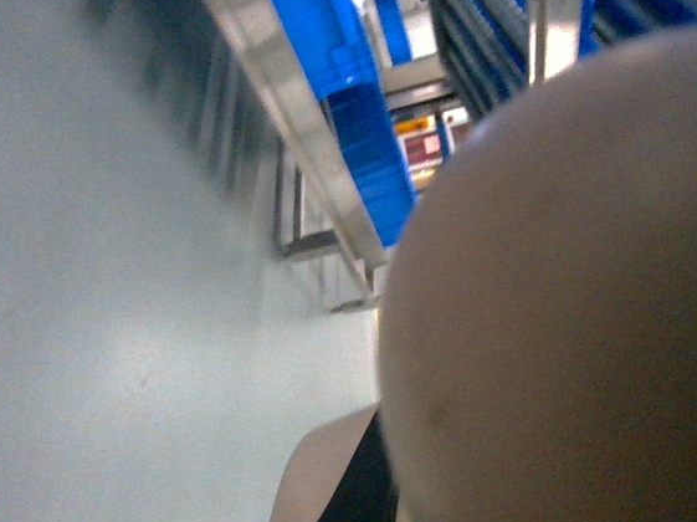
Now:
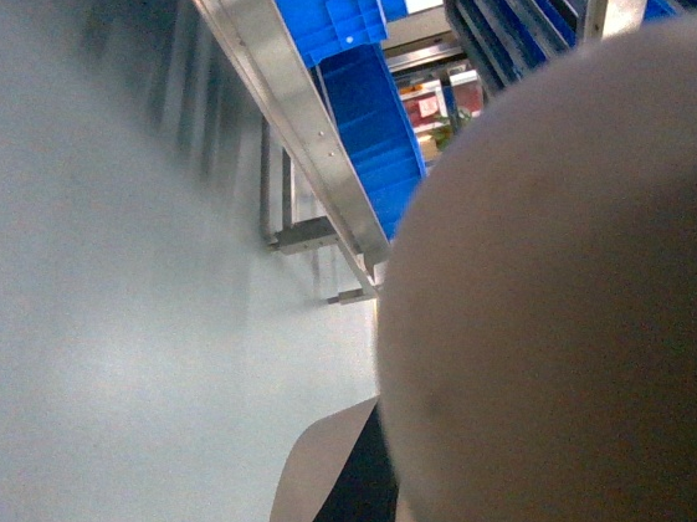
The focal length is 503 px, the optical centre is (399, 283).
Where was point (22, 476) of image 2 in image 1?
[94, 398]
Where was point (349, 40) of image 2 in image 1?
[350, 79]
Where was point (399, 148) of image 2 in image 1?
[391, 166]
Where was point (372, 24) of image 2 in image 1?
[367, 68]
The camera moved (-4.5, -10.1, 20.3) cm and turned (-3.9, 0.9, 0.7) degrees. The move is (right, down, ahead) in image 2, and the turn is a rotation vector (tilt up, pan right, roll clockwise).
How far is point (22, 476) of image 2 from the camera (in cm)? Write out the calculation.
Match in image 1: (94, 398)
Lens distortion: small
Corrected for the turn = (94, 398) rotated by (3.9, -0.9, -0.7) degrees = (89, 367)
Shift in y = 367 - 476 = -109 px
Pixels from centre = 367 - 283 = 84 px
Depth = (focal length * move down - pixels from centre * move ahead) / shift = (503 * (-10.1) - 84 * 20.3) / (-109) = (-5080.3 - 1705.2) / (-109) = -6785.5 / (-109) = 62.3 cm
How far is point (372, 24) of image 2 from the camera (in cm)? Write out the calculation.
Match in image 1: (367, 68)
Lens distortion: small
Corrected for the turn = (367, 68) rotated by (3.9, -0.9, -0.7) degrees = (355, 26)
Shift in x = 355 - 372 = -17 px
Pixels from centre = 355 - 399 = -44 px
Depth = (focal length * move right - pixels from centre * move ahead) / shift = (503 * (-4.5) - (-44) * 20.3) / (-17) = (-2263.5 - (-893.2)) / (-17) = -1370.3 / (-17) = 80.6 cm
